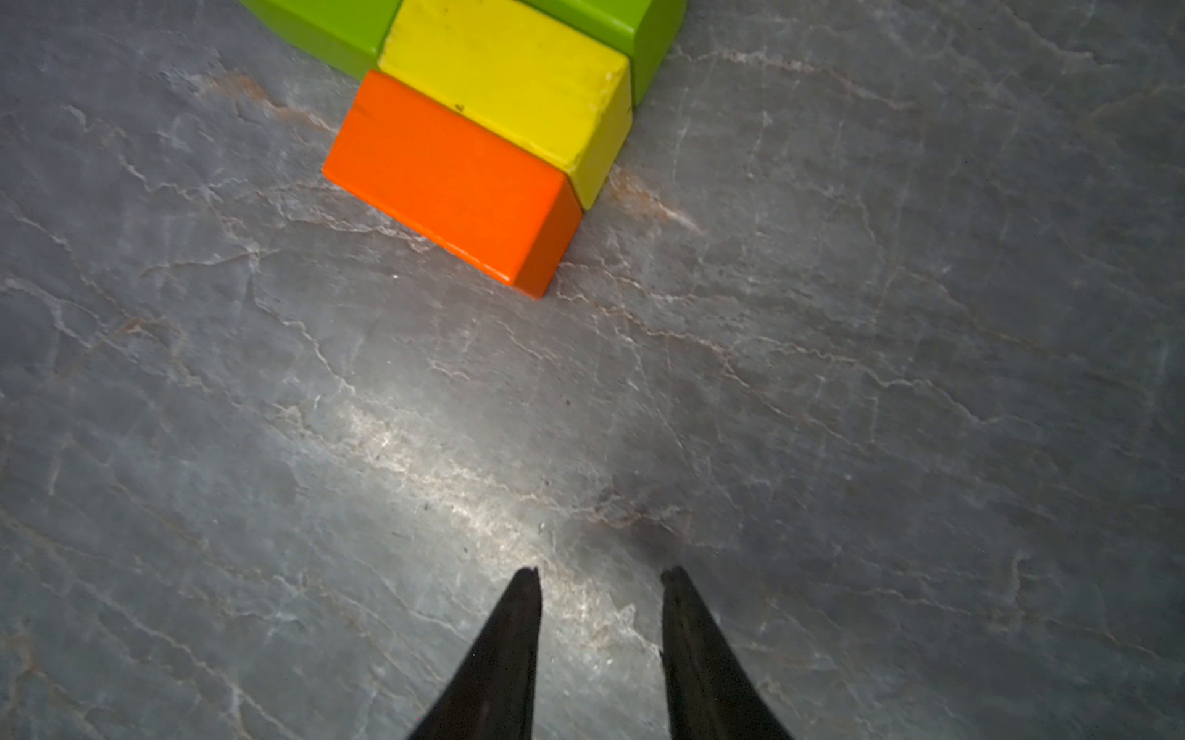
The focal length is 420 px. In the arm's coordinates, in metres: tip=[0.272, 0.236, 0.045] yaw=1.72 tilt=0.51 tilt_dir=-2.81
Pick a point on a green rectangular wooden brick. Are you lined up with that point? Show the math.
Green rectangular wooden brick: at (339, 29)
Spot straight below the gripper: (607, 538)
Error right in the picture ~ -0.069 m
Error up in the picture ~ 0.132 m
Picture right, in the arm's axes = (cos(yaw), sin(yaw)) = (cos(1.72), sin(1.72)) = (-0.149, 0.989)
Picture up, in the arm's axes = (-sin(yaw), cos(yaw)) = (-0.989, -0.149)
Move = error right * picture right + error up * picture up = -0.069 * (-0.149, 0.989) + 0.132 * (-0.989, -0.149) = (-0.120, -0.088) m
Goal = tip + move = (0.272, 0.236) + (-0.120, -0.088) = (0.152, 0.148) m
Length of the move = sqrt((-0.120)**2 + (-0.088)**2) = 0.149 m
Lined up (within 0.02 m)? 0.149 >= 0.02, so no
